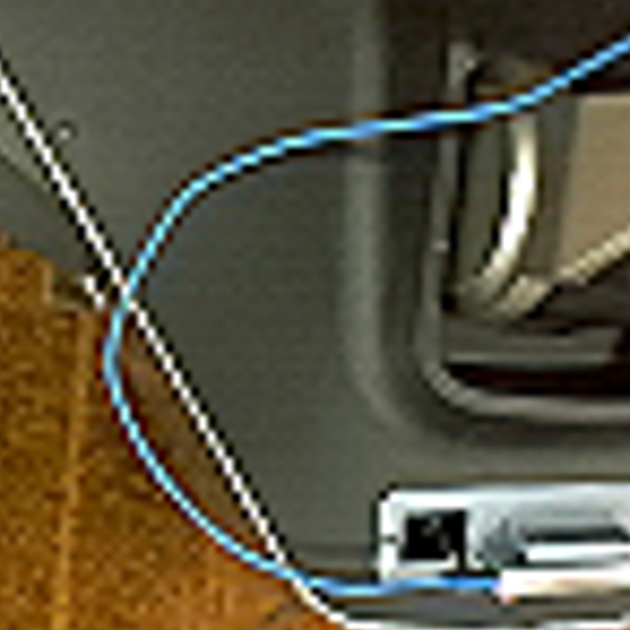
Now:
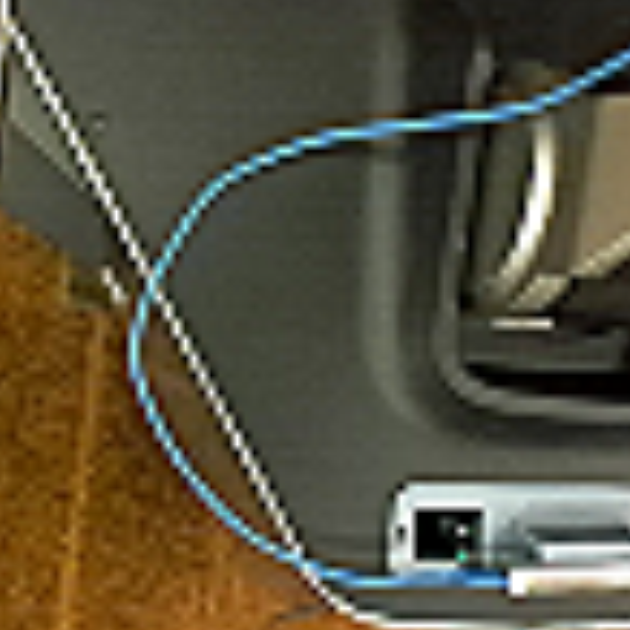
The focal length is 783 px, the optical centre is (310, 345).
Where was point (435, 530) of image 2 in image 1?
[425, 532]
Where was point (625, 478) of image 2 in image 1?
[615, 477]
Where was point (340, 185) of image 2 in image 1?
[320, 186]
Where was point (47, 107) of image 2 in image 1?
[13, 116]
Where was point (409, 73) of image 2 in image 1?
[388, 69]
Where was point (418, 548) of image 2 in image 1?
[407, 550]
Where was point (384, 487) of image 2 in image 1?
[369, 492]
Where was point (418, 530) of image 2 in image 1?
[407, 533]
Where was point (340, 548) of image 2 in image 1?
[325, 555]
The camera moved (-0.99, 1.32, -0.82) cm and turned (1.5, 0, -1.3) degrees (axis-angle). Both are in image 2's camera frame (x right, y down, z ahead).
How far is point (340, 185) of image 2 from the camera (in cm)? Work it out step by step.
Match in image 1: (320, 186)
Lens distortion: small
Without the rotation = (320, 186) rotated by (-1.5, 0, 1.3) degrees = (323, 208)
Parallax in y = 208 - 185 = 23 px
Pixels from centre = 208 - 345 = -137 px
Depth = (focal length * move down - pixels from centre * move ahead) / parallax = (783 * 1.32 - (-137) * (-0.82)) / 23 = (1033.56 - 112.34) / 23 = 921.22 / 23 = 40.1 cm
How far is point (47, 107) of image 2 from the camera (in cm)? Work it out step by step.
Match in image 1: (13, 116)
Lens distortion: small
Without the rotation = (13, 116) rotated by (-1.5, 0, 1.3) degrees = (20, 131)
Parallax in x = 20 - 47 = -27 px
Pixels from centre = 20 - 310 = -290 px
Depth = (focal length * move right - pixels from centre * move ahead) / parallax = (783 * (-0.99) - (-290) * (-0.82)) / (-27) = (-775.17 - 237.8) / (-27) = -1012.97 / (-27) = 37.5 cm
